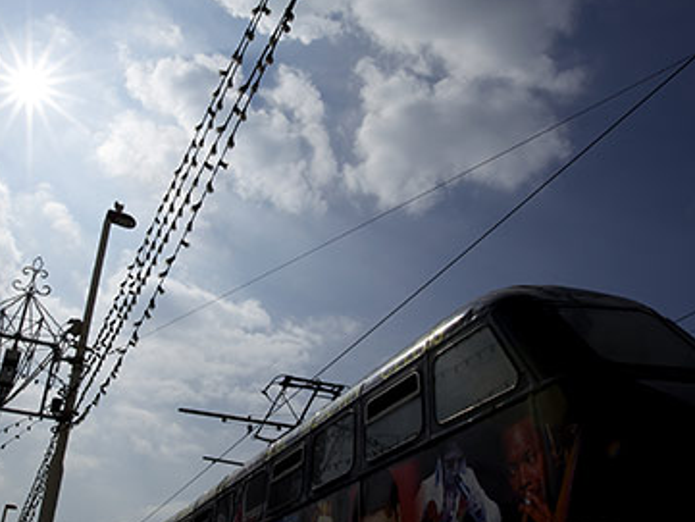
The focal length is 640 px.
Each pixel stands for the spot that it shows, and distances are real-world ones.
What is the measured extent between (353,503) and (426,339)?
1.72m

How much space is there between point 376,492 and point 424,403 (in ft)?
3.24

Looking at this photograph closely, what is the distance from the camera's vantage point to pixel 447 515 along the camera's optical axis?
476cm

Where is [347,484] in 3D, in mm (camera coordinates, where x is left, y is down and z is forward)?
(10, 2196, 6258)

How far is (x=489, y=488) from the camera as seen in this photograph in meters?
4.47

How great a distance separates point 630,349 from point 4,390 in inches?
414

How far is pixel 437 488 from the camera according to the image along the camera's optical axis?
16.3ft

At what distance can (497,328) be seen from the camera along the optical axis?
16.3ft

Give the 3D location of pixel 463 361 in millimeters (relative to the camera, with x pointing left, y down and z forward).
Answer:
(-918, 815, 5212)

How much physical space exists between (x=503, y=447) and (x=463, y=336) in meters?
1.07

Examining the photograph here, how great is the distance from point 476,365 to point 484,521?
1148mm

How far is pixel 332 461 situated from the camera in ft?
22.1

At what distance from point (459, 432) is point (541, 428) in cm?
85

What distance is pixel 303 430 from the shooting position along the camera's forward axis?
7589 mm

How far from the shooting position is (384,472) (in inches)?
226

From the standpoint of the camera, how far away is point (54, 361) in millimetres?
11719

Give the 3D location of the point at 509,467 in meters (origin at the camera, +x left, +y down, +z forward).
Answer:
(-1.07, 1.39, 4.37)

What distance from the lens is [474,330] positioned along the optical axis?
205 inches
